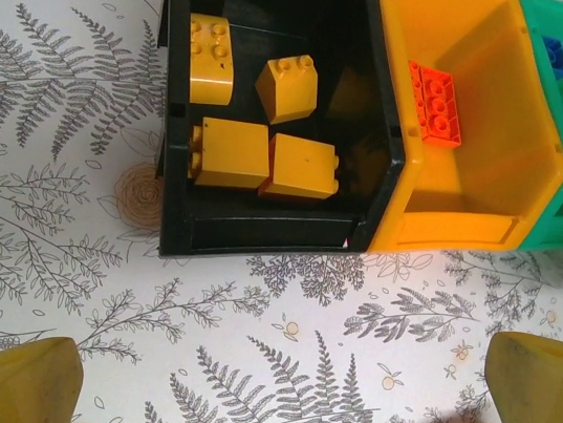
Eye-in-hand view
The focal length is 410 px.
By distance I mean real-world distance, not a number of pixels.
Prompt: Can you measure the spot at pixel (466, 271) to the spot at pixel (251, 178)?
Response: 0.183 m

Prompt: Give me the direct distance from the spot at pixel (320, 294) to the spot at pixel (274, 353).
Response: 0.047 m

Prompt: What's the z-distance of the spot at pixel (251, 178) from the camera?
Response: 0.234 m

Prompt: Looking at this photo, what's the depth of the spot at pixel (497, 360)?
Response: 0.092 m

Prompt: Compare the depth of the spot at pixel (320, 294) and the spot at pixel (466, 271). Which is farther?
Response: the spot at pixel (466, 271)

